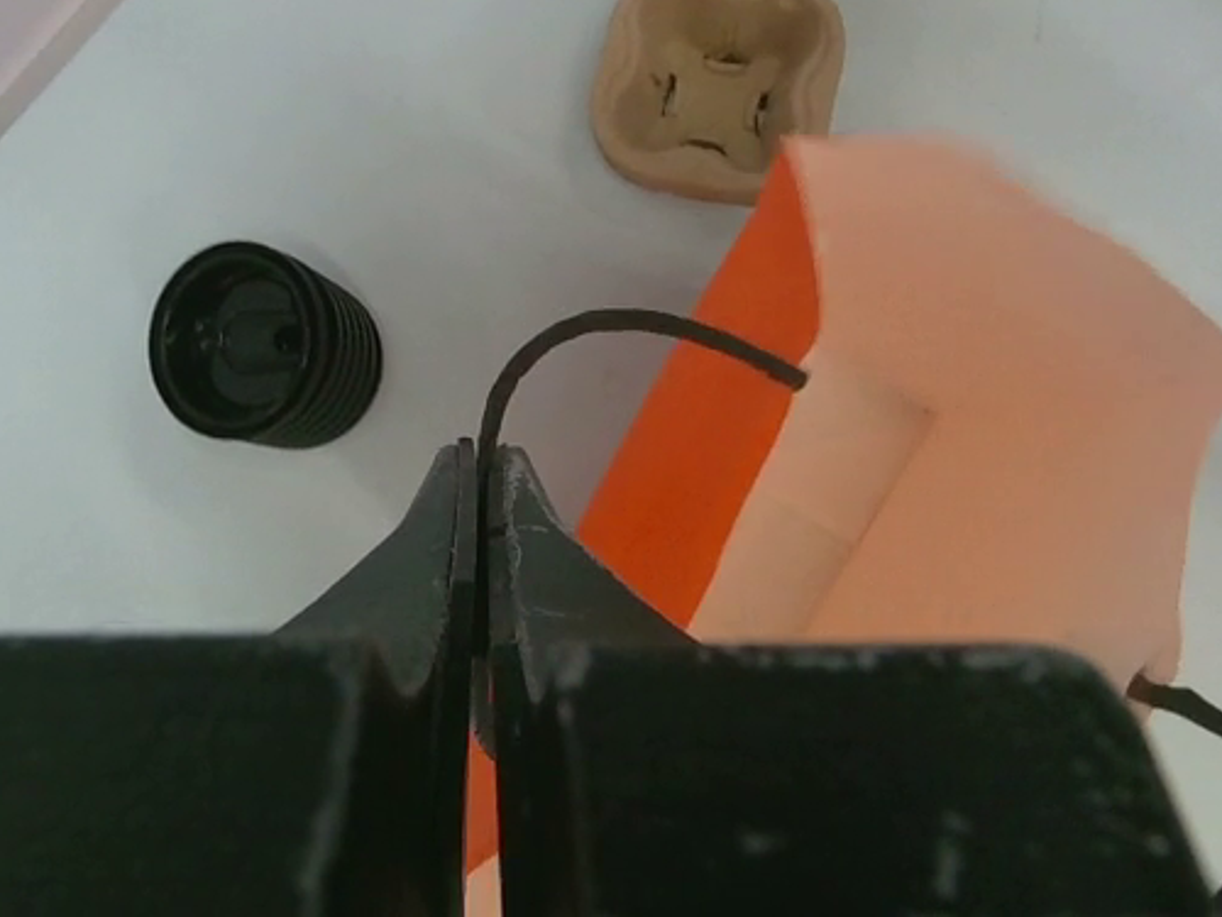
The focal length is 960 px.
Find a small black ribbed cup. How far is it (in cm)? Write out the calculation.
Pixel: (265, 341)
Endpoints: (150, 328), (382, 363)
Size in pixels = √((382 − 150)² + (363 − 328)²) = 235 px
Actual size ≈ 11.1 cm
Distance = focal length × actual size ÷ size in pixels = 960 × 11.1 ÷ 235 = 45.3 cm
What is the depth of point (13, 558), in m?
0.54
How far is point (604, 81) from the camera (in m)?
0.43
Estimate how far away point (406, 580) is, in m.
0.09
